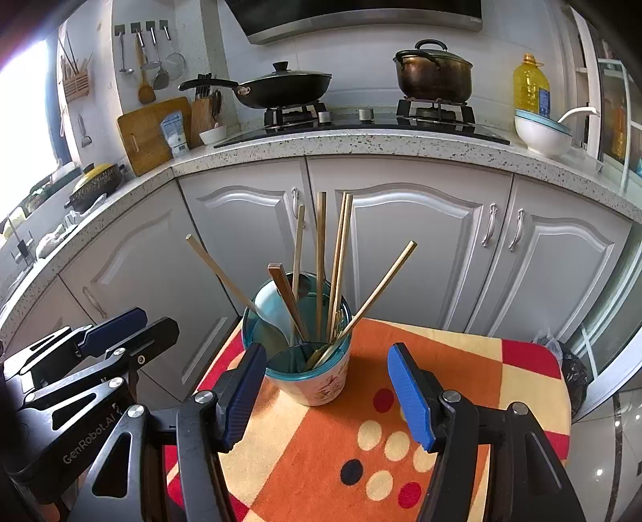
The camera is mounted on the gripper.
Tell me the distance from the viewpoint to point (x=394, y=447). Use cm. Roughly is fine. 25cm
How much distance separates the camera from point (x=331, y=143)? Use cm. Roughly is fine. 42cm
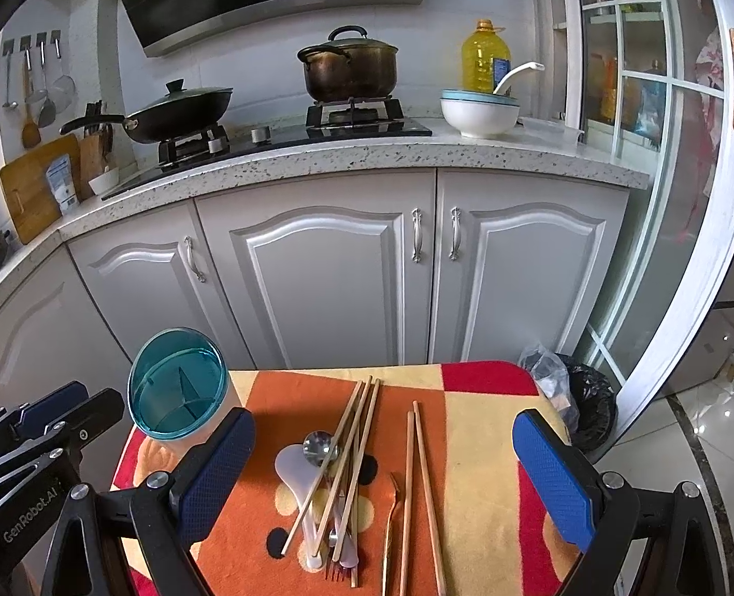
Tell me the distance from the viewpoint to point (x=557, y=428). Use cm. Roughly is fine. 32cm
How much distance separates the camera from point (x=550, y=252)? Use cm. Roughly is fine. 59cm
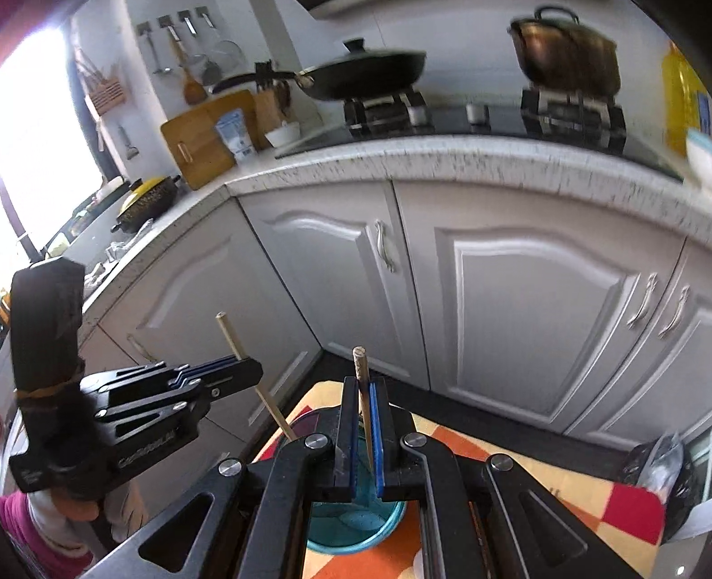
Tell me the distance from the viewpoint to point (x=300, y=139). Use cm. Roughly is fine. 75cm
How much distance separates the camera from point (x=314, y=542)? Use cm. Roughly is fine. 15cm
